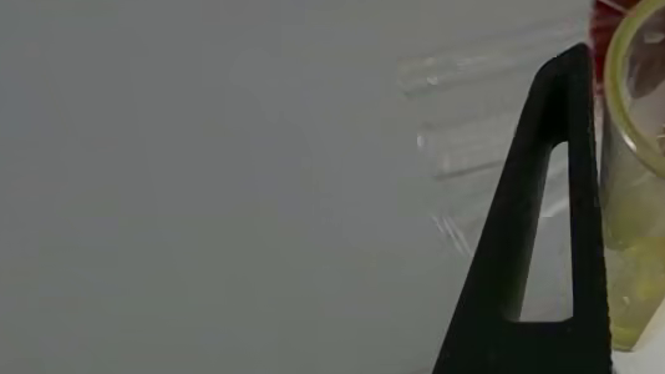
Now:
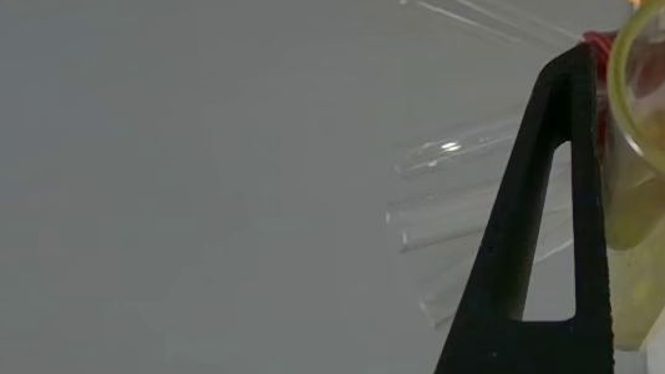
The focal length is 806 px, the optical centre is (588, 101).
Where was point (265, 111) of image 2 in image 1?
[218, 7]
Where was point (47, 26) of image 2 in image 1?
out of view
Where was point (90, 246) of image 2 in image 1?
[4, 145]
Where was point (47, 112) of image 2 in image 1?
out of view
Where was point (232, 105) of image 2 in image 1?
out of view
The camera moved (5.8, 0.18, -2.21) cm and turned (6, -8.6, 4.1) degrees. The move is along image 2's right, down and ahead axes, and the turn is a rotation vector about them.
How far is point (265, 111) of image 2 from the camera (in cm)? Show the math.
Same point in image 1: (218, 7)
Lens distortion: small
Corrected for the turn = (218, 7) rotated by (-6, 8.6, -4.1) degrees = (355, 116)
Shift in x = 355 - 265 = 90 px
Pixels from centre = 355 - 588 = -233 px
Depth = (focal length * move right - pixels from centre * move ahead) / shift = (806 * 5.8 - (-233) * (-2.21)) / 90 = (4674.8 - 514.93) / 90 = 4159.87 / 90 = 46.2 cm
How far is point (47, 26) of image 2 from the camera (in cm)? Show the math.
Same point in image 1: out of view, so can't triangulate
Depth by eye: about 40.7 cm
